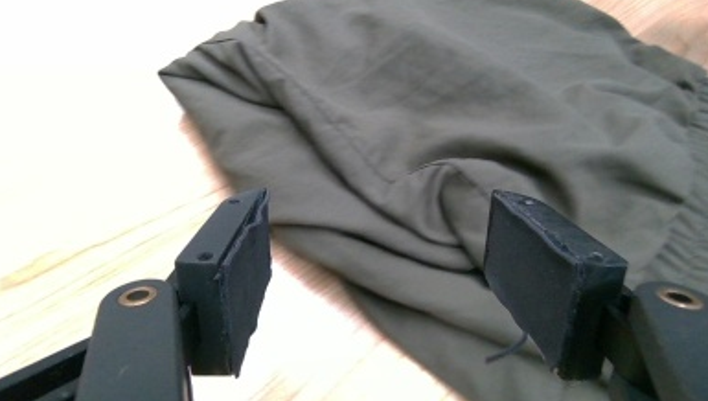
Looking through the camera, pixel [468, 263] is about sixteen centimetres away.
Looking through the camera, pixel [648, 85] is about twenty-five centimetres away.
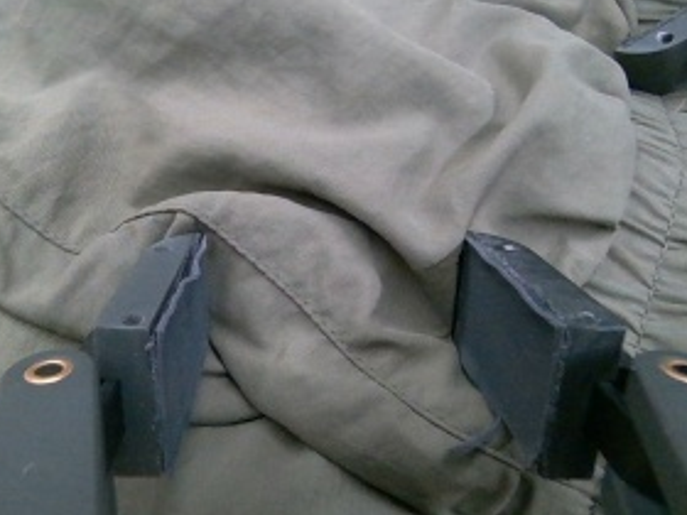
Looking through the camera, pixel [65, 459] is about five centimetres away.
Looking through the camera, pixel [219, 320] is about ten centimetres away.
